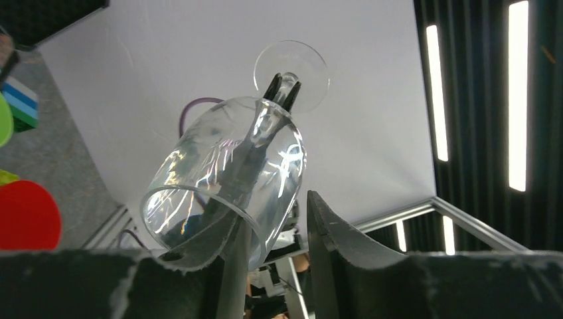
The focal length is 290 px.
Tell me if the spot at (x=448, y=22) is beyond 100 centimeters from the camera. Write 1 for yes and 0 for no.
1

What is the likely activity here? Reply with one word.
Grasping

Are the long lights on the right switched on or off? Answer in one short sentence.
The lights are switched on.

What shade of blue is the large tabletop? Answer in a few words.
It's white, not blue.

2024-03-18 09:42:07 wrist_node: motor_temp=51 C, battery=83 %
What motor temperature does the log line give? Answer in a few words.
51 C

